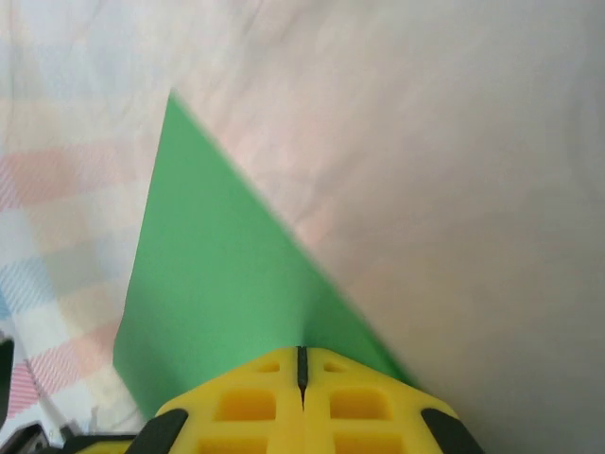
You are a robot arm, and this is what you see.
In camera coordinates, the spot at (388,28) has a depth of 5.7 cm.
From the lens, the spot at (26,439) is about 18.7 cm away.
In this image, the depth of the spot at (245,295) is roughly 10.5 cm.
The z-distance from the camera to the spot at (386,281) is 7.1 cm.
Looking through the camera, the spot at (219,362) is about 13.0 cm away.
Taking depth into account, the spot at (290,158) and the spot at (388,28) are 3.1 cm apart.
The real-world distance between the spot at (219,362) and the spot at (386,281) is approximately 8.2 cm.
